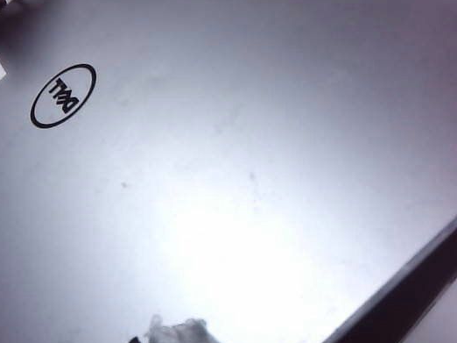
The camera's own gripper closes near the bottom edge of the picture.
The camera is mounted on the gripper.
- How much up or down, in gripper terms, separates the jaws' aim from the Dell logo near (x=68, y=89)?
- 1.2cm up.
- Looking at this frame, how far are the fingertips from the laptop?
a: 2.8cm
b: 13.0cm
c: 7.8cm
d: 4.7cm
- c
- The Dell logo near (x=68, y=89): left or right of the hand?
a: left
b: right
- a
